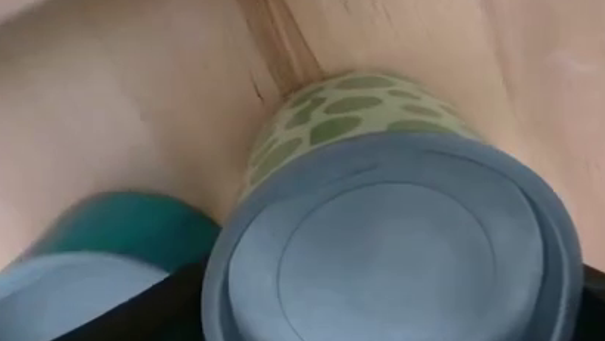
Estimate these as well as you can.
### Taking depth into account, what's the distance between the green-spotted can at pixel (393, 279) and the teal-sided can at pixel (92, 279)?
[a] 3.8 cm [b] 6.8 cm [c] 2.1 cm
[b] 6.8 cm

### Please report the distance between the lens and the spot at pixel (490, 15).
[a] 22.6 cm [b] 43.7 cm [c] 6.0 cm [d] 11.7 cm
[d] 11.7 cm

### What's the depth of the green-spotted can at pixel (393, 279) in this frame?
[a] 8.4 cm [b] 4.0 cm [c] 1.9 cm [d] 0.9 cm
[a] 8.4 cm

